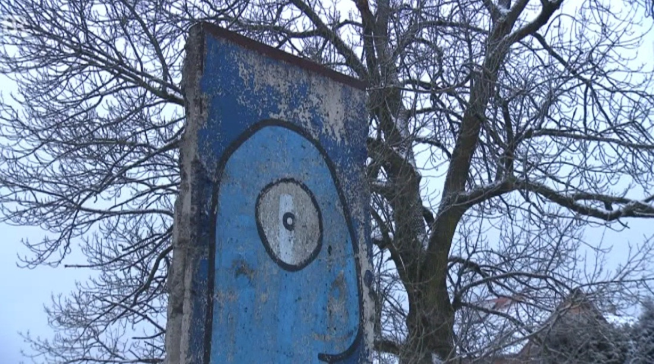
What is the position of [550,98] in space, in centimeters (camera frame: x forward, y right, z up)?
(618, 190, 71)

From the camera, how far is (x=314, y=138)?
299 cm

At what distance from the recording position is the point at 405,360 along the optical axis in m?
5.55

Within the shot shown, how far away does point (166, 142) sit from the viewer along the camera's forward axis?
23.0ft

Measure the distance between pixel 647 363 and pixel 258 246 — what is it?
728 cm

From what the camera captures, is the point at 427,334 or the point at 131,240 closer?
the point at 427,334

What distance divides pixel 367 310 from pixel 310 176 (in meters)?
0.63

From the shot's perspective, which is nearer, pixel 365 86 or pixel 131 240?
pixel 365 86

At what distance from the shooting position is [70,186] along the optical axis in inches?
274

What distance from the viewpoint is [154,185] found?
23.5ft

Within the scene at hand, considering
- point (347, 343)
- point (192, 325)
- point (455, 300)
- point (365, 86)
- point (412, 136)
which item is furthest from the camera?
point (455, 300)

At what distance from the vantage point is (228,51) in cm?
262

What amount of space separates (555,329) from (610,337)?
0.86m

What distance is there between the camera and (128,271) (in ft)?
24.2

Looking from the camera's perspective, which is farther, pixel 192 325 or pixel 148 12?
pixel 148 12

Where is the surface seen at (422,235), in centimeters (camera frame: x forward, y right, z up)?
(673, 89, -50)

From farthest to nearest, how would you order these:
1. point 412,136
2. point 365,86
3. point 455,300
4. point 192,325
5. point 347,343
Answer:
point 455,300, point 412,136, point 365,86, point 347,343, point 192,325

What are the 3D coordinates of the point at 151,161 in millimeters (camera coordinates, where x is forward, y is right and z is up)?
(7074, -1708, 203)

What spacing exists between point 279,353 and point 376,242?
12.4 ft

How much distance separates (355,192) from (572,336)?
433 cm

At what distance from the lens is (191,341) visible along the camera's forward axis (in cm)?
228

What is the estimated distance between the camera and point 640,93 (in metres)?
7.17

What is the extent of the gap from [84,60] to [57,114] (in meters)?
0.59
